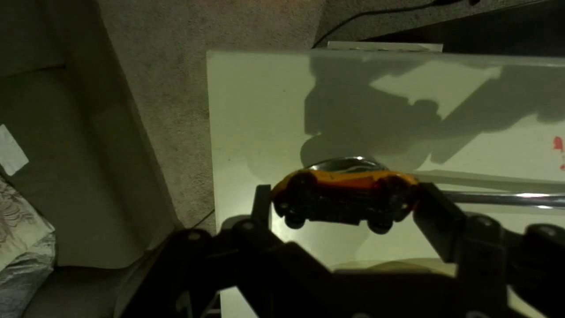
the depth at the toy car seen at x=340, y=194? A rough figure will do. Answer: around 6 inches
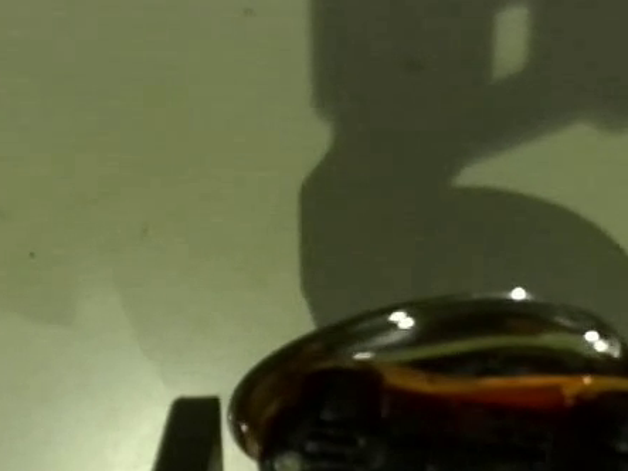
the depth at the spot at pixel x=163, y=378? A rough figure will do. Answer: around 7 inches
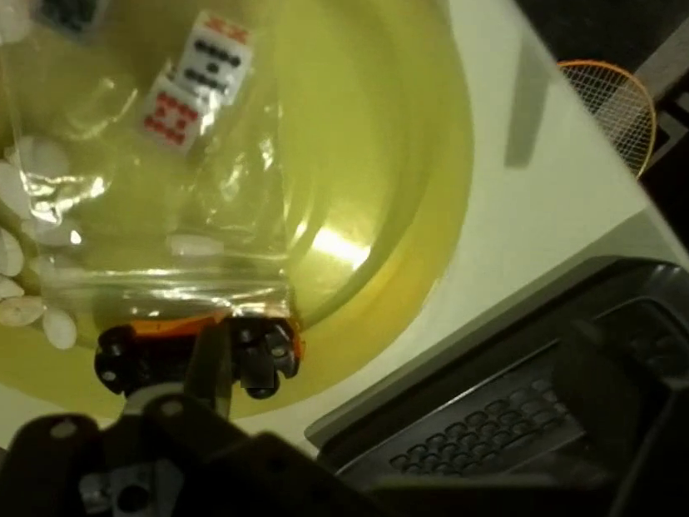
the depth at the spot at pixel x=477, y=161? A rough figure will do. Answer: around 7 inches
